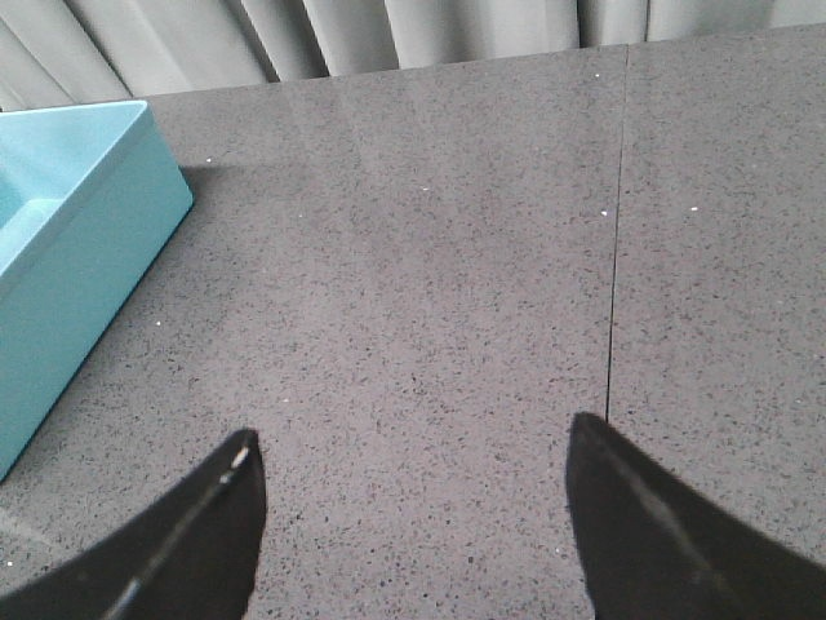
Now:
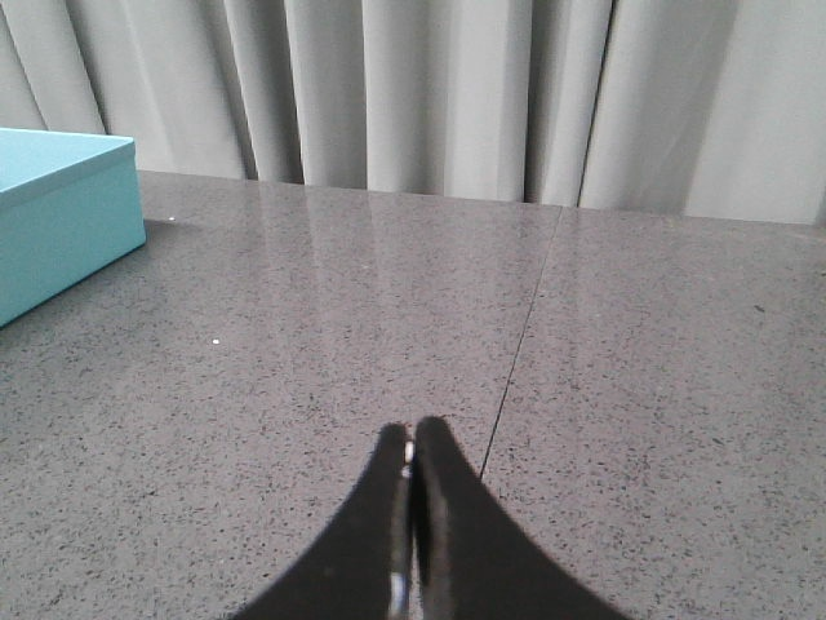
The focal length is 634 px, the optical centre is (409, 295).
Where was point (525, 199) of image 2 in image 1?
[583, 44]
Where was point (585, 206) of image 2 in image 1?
[655, 38]
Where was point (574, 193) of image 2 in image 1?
[641, 25]
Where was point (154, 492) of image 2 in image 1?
[299, 515]
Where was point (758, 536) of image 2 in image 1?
out of view
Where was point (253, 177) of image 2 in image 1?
[274, 79]
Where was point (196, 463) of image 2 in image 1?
[327, 475]
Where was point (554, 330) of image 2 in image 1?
[648, 239]
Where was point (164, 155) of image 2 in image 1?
[176, 76]
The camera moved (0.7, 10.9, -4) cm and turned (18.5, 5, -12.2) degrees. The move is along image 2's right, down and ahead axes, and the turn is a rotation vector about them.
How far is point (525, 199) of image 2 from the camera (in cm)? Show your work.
In image 1: (583, 44)
Lens distortion: small
With the camera's turn undone = (583, 44) rotated by (-18.5, -5, 12.2) degrees = (540, 295)
Shift in y = 295 − 199 = 96 px
Pixels from centre = 295 − 295 = 0 px
Depth = (focal length × move down − pixels from centre × move ahead) / shift = (634 × 10.9 − 0 × (-4)) / 96 = (6910.6 − 0) / 96 = 6910.6 / 96 = 72.0 cm
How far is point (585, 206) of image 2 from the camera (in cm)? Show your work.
In image 1: (655, 38)
Lens distortion: small
With the camera's turn undone = (655, 38) rotated by (-18.5, -5, 12.2) degrees = (604, 304)
Shift in y = 304 − 206 = 98 px
Pixels from centre = 304 − 295 = 9 px
Depth = (focal length × move down − pixels from centre × move ahead) / shift = (634 × 10.9 − 9 × (-4)) / 98 = (6910.6 − (-36)) / 98 = 6946.6 / 98 = 70.9 cm
